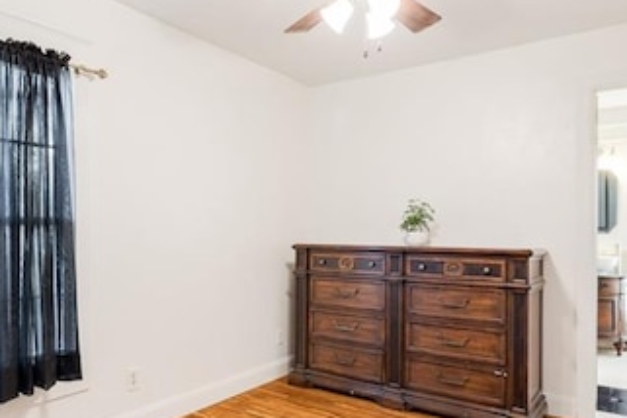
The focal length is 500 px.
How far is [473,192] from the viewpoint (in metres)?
3.70

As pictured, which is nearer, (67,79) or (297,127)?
(67,79)

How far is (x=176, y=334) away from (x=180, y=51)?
1828 mm

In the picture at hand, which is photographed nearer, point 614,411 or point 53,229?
point 53,229

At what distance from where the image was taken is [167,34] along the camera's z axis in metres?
3.18

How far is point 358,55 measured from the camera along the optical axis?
3.76 meters

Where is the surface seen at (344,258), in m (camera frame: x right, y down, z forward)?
(0.22, 0.39, 3.71)

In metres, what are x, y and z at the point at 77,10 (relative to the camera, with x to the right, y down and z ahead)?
(-1.26, -1.03, 2.68)

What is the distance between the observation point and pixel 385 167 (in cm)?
410

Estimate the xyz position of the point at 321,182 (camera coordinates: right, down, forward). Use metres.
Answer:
(0.05, -0.21, 4.44)

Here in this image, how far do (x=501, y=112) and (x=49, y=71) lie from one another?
2.86 m

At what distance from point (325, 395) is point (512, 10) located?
9.14ft

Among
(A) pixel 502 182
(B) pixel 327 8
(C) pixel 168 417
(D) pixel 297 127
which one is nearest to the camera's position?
(B) pixel 327 8

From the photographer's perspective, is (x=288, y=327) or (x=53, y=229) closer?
(x=53, y=229)

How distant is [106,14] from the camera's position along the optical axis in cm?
282

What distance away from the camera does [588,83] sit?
3353 mm

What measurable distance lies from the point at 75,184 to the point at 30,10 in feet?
2.81

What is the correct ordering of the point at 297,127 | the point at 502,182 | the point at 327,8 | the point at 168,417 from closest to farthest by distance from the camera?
1. the point at 327,8
2. the point at 168,417
3. the point at 502,182
4. the point at 297,127

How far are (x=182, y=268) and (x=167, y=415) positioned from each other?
3.05ft

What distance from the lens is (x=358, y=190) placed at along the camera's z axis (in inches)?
166

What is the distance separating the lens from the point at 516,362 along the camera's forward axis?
9.72 ft

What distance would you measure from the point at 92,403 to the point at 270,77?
273cm

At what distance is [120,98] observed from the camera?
9.42 ft
